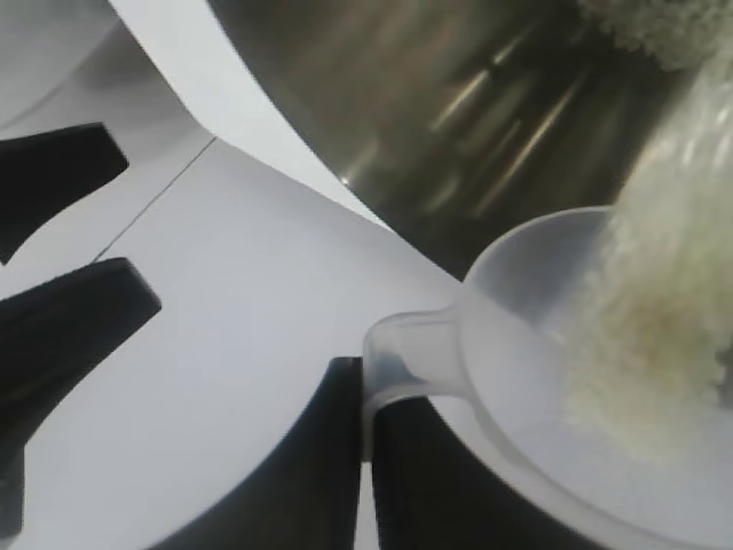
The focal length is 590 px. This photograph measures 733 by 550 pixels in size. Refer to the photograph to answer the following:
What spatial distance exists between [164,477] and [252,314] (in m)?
0.167

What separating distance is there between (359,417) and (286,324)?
1.591 feet

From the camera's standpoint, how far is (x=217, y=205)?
0.707 meters

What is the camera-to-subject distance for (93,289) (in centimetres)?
18.0

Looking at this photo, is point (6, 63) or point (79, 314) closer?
point (79, 314)

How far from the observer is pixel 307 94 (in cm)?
22.5

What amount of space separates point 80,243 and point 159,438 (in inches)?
11.14

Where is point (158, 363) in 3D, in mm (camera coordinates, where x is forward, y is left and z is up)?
(602, 218, -105)

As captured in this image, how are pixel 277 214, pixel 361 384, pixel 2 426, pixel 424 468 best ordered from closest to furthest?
pixel 424 468, pixel 361 384, pixel 2 426, pixel 277 214

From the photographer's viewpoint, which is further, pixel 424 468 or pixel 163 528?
pixel 163 528

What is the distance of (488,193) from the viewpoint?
214mm

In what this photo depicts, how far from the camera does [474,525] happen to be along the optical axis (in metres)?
0.065

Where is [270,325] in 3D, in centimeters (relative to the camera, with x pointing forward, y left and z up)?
(58.3, 10.1, -6.5)

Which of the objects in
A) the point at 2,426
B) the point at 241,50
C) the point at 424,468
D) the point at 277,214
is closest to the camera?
the point at 424,468

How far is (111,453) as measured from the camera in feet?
1.847

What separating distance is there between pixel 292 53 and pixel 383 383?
0.157 m

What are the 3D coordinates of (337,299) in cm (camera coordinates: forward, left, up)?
(57.6, 3.6, -3.9)

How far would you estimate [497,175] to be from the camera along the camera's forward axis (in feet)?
0.700

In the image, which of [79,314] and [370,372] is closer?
[370,372]

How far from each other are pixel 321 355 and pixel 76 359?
14.79 inches

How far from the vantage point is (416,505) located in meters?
0.070

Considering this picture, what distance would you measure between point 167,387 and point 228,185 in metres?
0.257

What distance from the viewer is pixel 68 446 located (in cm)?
58.4
